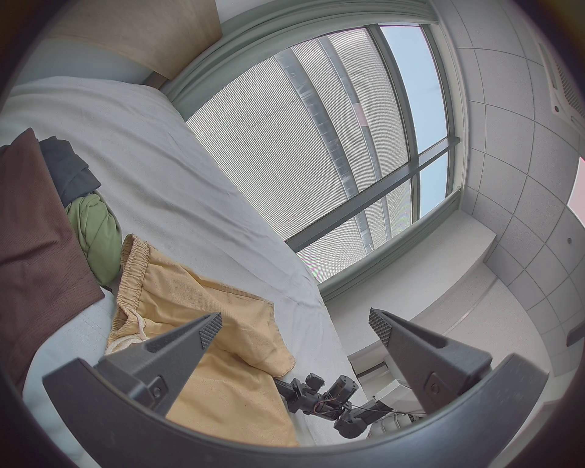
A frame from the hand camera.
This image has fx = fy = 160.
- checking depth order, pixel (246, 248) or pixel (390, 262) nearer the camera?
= pixel (246, 248)
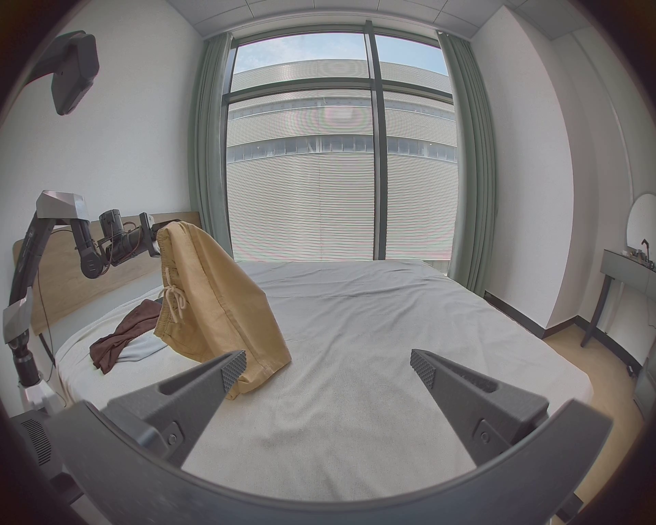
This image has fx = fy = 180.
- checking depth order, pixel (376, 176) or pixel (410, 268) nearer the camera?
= pixel (410, 268)
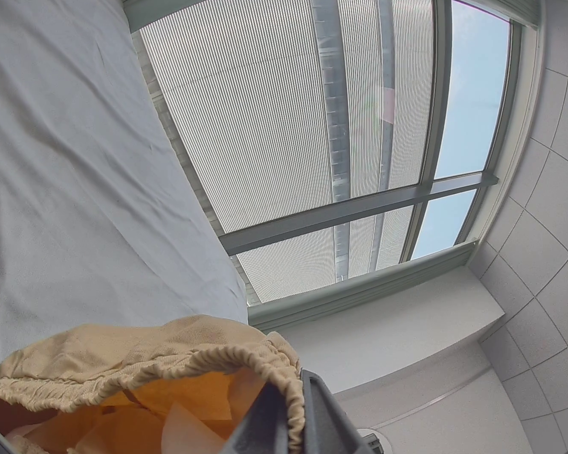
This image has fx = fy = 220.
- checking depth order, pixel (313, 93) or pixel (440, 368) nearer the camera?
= pixel (313, 93)
